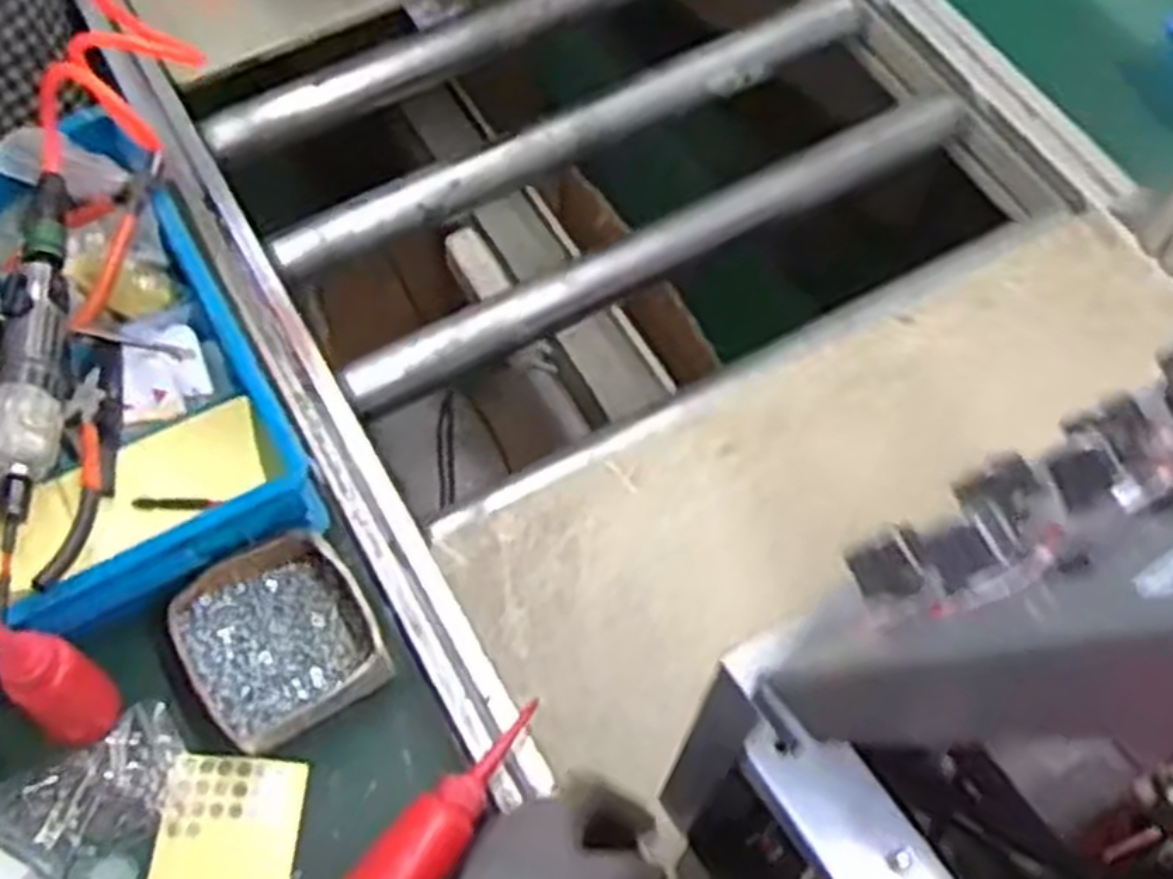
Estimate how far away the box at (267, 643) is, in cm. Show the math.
Opposite edges: (191, 688), (362, 590)
Real span ≈ 12.5 cm
Apparent span = √((362 - 191)² + (688 - 590)²) = 197 px
Focal length ≈ 1110 px
Depth = focal length · real span / apparent span = 1110 · 12.5 / 197 = 70.4 cm
